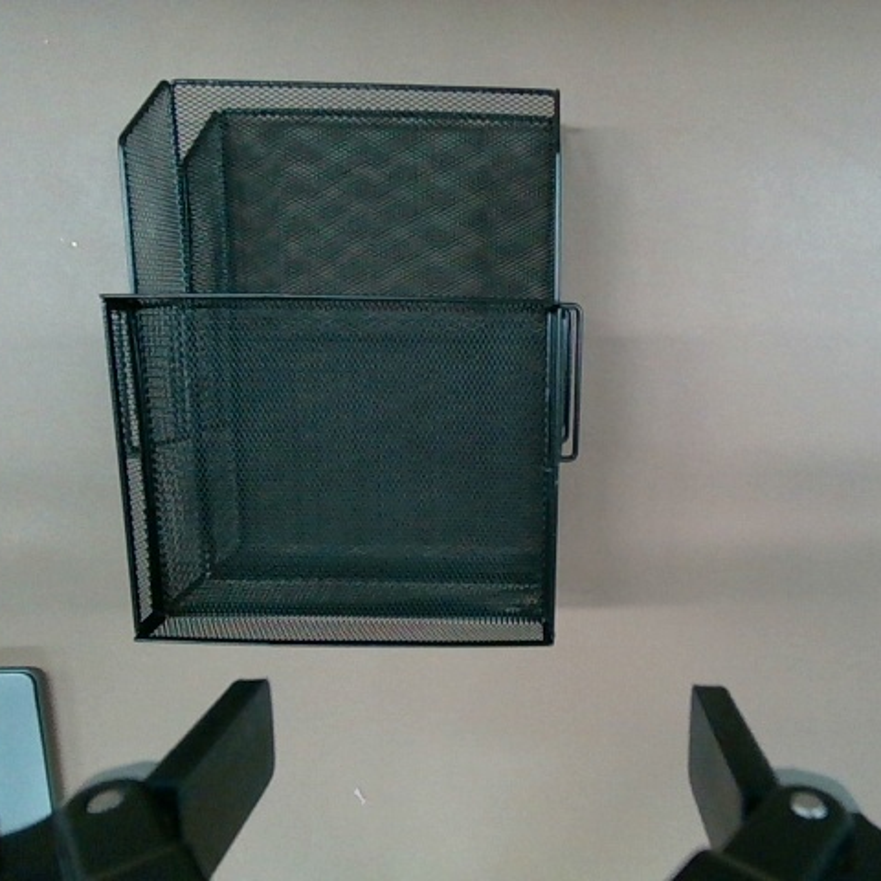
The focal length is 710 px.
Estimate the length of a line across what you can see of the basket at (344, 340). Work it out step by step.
Actual size ≈ 26.5 cm
Edges: (111, 358), (577, 370)
Size in pixels = sqrt((577 - 111)^2 + (370 - 358)^2) = 466 px
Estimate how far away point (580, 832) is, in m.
0.611
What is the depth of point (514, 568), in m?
0.548
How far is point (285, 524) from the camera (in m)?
0.552
